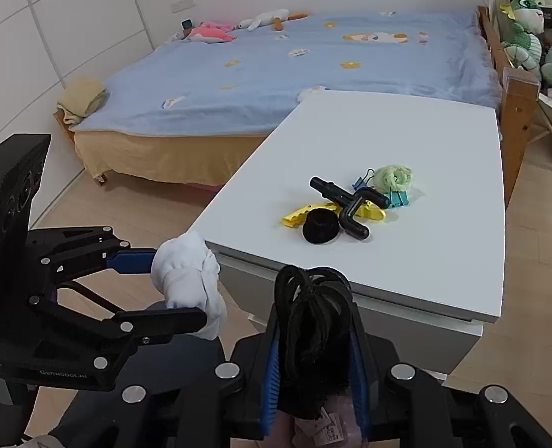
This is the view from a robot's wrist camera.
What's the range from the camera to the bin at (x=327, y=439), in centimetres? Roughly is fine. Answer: I'd say 51 centimetres.
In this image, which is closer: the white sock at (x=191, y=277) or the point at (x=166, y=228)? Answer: the white sock at (x=191, y=277)
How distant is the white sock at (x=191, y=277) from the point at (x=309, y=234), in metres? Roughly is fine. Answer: 0.15 metres or so.
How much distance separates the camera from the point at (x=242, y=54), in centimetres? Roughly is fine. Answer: The camera is 124 centimetres from the point at (x=242, y=54).
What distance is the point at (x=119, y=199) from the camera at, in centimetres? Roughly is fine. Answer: That's 146 centimetres.
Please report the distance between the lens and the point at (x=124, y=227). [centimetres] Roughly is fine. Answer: Approximately 128 centimetres.
